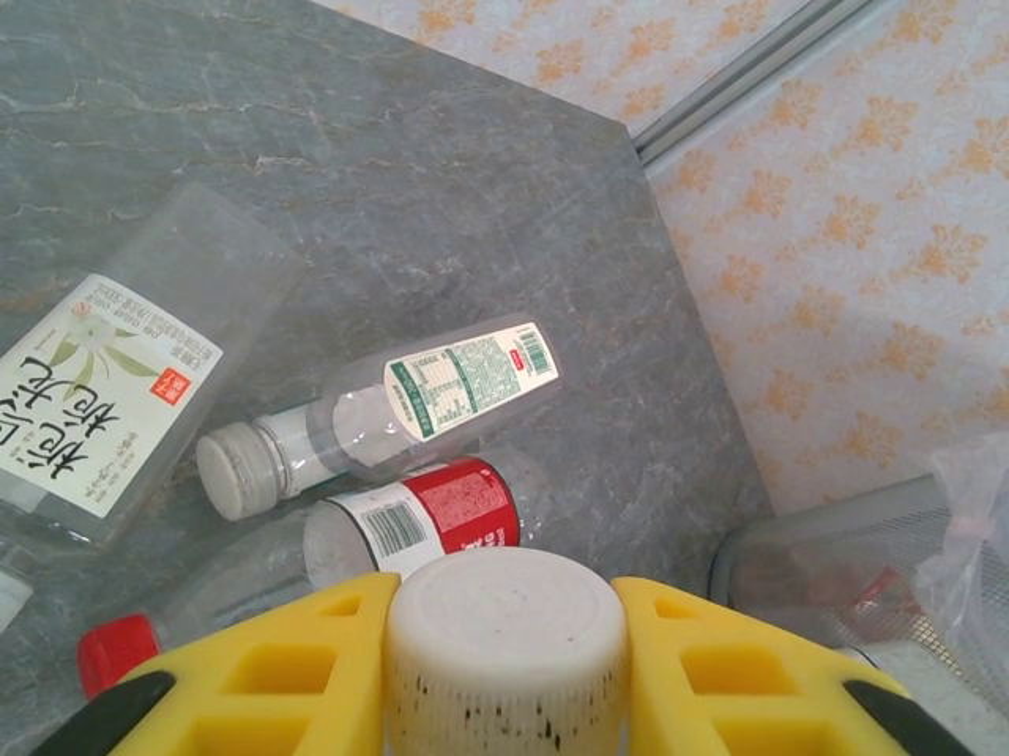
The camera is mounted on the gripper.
- Suppose two copies of the red cap at (120, 644) slid sideways at the same speed in opposite directions. Which way, right or left, is the one that exits the photo first going?
= left
- A tool is carried from the red cap at (120, 644) straight over to the red label at (467, 503). Does it head right or left in the picture?
= right
- Sweeping upward from the bottom border of the picture, would the white label at (100, 378) be reached before the red cap at (120, 644)?
= no
- If I put my fingers on the right side of the white label at (100, 378), from the camera's view, are they between the white label at (100, 378) and the red label at (467, 503)?
= yes
- Of the statements the red label at (467, 503) is nearer or the red cap at (120, 644) is nearer, regarding closeness to the lens, which one is an error?
= the red label is nearer
- If this photo were flipped top-to-bottom, would the white label at (100, 378) be to the right or left of the white-labelled bottle at (404, 408)?
= left
